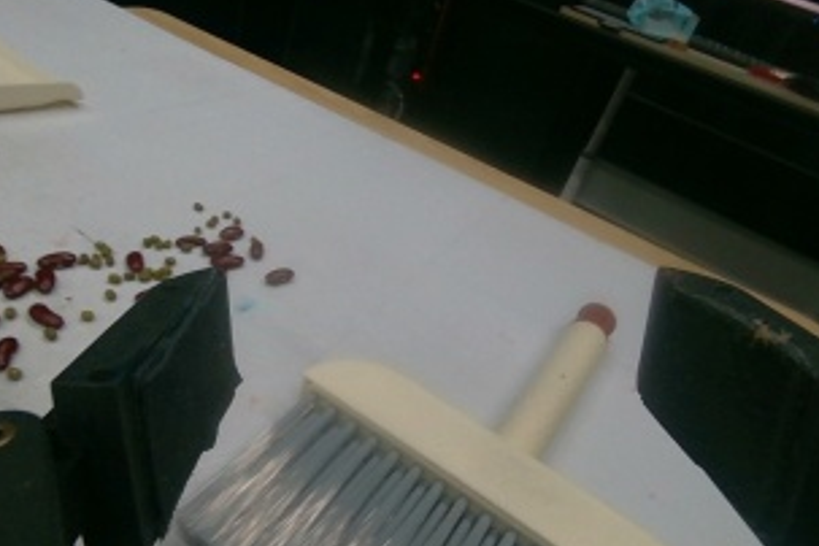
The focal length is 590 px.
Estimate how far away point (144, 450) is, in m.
0.068
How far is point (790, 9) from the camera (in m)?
1.379
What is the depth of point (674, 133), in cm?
155.7
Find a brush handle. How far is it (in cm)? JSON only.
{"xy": [552, 393], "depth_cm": 28.4}
